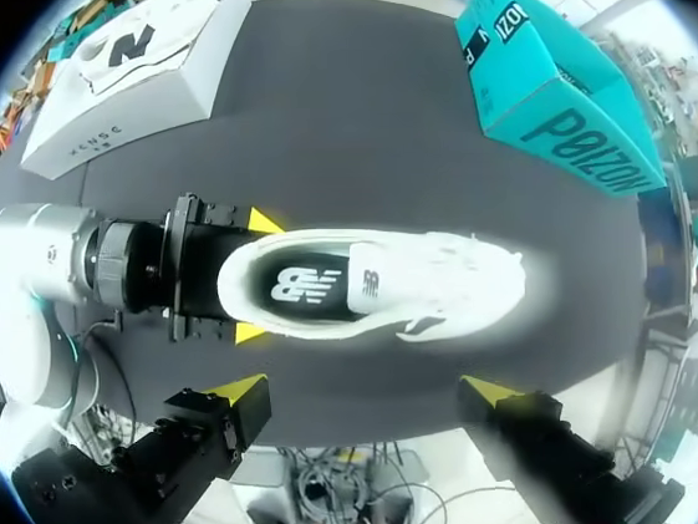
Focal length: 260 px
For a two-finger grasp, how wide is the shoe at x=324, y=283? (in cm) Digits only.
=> 7.0
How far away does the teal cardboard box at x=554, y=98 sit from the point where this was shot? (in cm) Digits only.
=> 17.5
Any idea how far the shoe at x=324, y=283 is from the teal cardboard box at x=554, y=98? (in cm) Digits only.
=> 31.8
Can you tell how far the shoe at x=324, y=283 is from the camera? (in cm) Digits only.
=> 22.8
